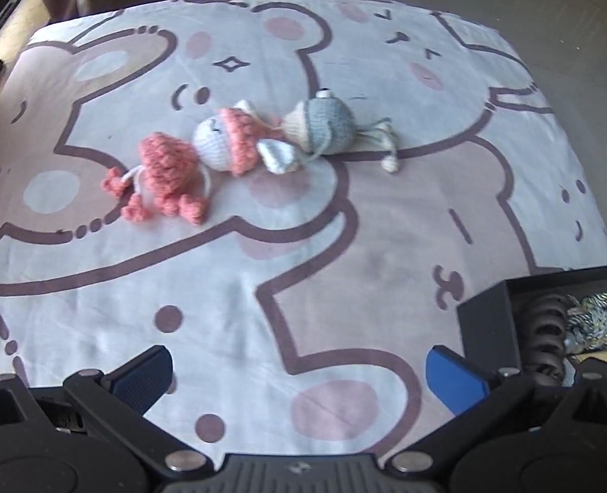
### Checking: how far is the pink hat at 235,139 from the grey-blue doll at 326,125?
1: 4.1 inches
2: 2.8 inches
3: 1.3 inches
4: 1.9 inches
2: 2.8 inches

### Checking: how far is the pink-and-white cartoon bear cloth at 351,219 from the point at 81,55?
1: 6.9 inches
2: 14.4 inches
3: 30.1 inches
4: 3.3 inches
2: 14.4 inches

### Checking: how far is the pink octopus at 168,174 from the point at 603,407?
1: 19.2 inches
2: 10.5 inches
2: 10.5 inches

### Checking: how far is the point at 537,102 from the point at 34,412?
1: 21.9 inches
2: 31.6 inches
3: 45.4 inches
1: 21.9 inches

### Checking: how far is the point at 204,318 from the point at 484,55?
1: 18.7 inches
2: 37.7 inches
1: 18.7 inches

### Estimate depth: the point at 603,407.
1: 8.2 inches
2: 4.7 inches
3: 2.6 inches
3: 2.6 inches

